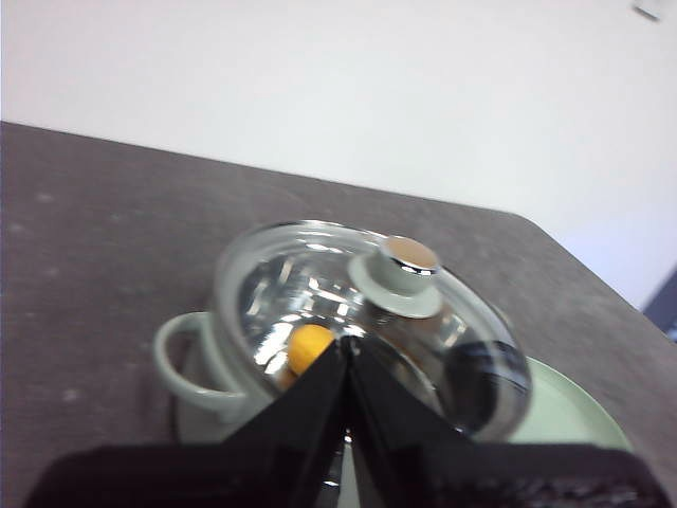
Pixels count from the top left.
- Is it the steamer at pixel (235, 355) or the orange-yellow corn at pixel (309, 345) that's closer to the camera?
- the steamer
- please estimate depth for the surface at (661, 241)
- approximately 144.5 centimeters
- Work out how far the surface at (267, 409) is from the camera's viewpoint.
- approximately 9.0 centimeters
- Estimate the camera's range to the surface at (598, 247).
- approximately 135.2 centimeters
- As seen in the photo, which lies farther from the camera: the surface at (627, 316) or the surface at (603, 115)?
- the surface at (603, 115)
